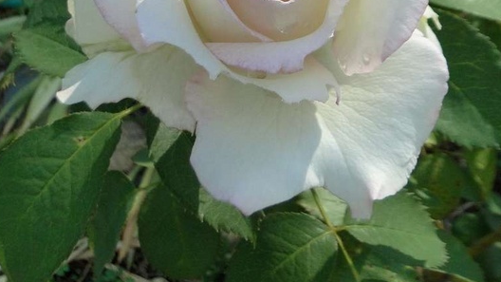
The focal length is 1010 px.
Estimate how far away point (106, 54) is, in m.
0.242
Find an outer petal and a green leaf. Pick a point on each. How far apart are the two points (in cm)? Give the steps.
Outer petal: at (318, 133), depth ≈ 23.9 cm
Green leaf: at (475, 88), depth ≈ 28.9 cm
Difference across the image ≈ 4.8 cm
Depth difference = 28.9 - 23.9 = 5.0 cm
Straight-line distance = √(difference across the image² + depth difference²) = √(4.8² + 5.0²) = 6.9 cm
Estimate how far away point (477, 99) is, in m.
0.288
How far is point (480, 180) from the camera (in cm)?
36.3
